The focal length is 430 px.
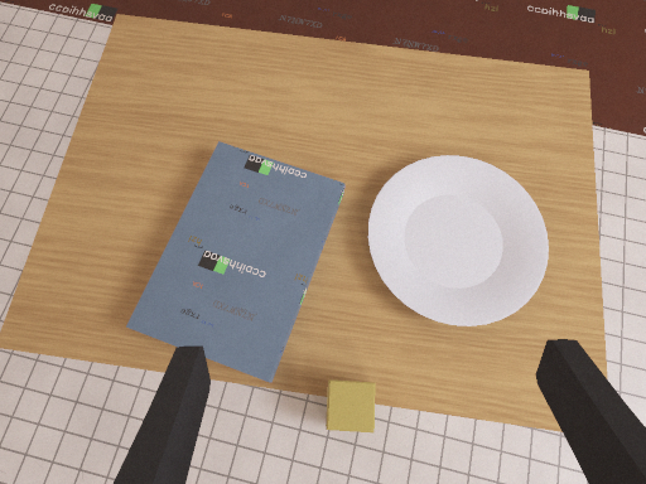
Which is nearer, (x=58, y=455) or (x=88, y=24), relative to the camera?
(x=58, y=455)

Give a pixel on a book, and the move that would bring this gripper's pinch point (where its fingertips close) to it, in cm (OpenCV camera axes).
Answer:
(240,261), offset (-8.8, -0.8, 30.7)

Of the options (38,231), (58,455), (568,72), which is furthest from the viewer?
(568,72)

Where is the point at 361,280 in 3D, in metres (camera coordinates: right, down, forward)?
(0.038, 0.038, 0.420)

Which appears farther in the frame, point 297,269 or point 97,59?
point 97,59

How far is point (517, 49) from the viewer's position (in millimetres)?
1394

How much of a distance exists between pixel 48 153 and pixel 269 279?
0.932 ft

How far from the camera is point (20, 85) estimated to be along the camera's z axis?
48.8 centimetres

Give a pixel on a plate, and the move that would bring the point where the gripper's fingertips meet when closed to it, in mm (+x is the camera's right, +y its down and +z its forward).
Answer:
(458, 241), offset (124, -27, 335)

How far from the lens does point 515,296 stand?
1.314ft

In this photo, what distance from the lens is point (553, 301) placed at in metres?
0.415

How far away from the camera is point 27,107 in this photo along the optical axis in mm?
478

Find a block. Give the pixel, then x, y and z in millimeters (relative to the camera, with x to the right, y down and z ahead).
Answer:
(351,406), at (23, 133, 349)

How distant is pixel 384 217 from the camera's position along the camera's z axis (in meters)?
0.426

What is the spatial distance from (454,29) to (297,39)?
3.670ft

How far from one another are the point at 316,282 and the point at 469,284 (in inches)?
5.85

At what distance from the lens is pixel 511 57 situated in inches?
54.51

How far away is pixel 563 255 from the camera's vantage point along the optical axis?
1.411 ft

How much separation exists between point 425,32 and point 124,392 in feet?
4.636

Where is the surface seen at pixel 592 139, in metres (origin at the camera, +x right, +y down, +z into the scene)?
(0.295, -0.112, 0.471)
